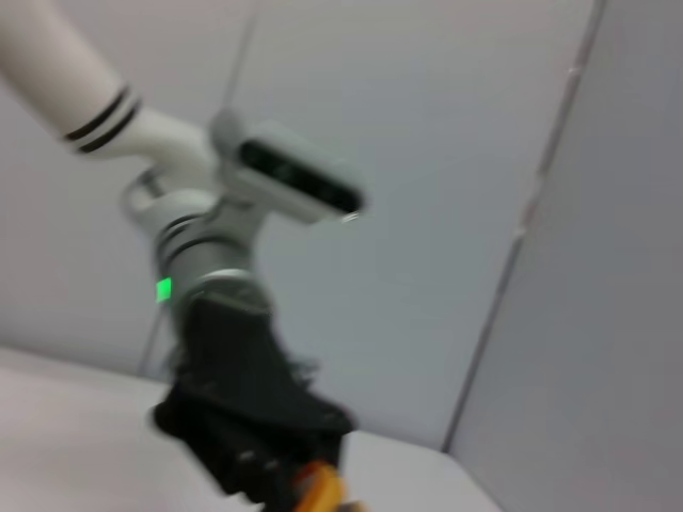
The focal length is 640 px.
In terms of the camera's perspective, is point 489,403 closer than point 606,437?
No

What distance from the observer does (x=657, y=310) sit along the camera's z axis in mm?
687

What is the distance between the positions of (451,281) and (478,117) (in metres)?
0.225

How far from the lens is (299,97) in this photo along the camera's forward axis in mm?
798

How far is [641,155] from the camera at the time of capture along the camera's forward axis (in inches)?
30.17

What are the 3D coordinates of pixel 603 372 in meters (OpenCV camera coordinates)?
(0.286, 0.129, 0.731)

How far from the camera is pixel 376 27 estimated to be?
31.90 inches

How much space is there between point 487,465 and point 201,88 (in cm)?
60.2

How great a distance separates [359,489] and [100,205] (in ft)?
1.434

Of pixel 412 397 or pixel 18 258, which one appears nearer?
pixel 18 258

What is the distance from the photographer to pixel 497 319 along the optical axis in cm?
91.4

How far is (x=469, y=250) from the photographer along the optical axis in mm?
901

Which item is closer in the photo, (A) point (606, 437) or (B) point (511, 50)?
(A) point (606, 437)

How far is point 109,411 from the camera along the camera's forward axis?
689mm

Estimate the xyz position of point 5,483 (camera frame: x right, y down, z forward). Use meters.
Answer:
(-0.268, 0.177, 0.509)

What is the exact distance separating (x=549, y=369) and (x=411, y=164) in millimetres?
315

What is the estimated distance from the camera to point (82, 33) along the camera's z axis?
719 mm

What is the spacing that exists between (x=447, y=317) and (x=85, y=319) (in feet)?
1.549

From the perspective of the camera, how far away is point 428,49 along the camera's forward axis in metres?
0.835

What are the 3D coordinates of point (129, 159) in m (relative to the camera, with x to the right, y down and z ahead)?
(-0.254, -0.114, 0.754)

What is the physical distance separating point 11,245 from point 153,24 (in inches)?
11.73
